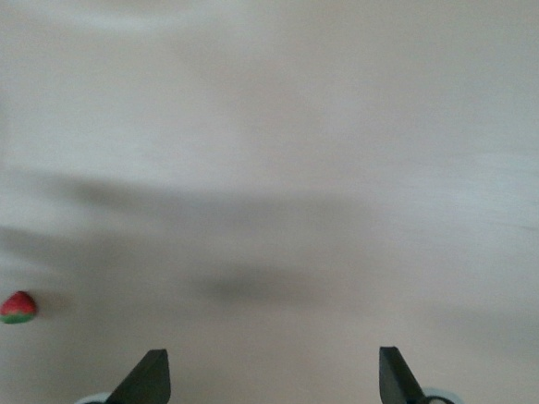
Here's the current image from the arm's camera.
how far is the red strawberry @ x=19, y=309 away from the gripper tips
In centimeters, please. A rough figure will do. 37cm.
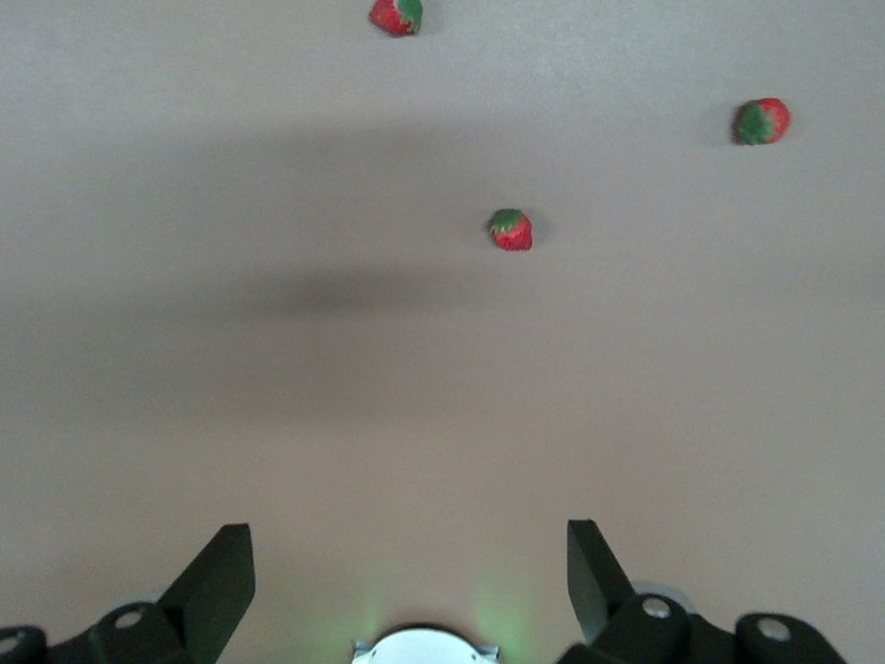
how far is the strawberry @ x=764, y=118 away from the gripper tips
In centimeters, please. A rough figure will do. 39cm.
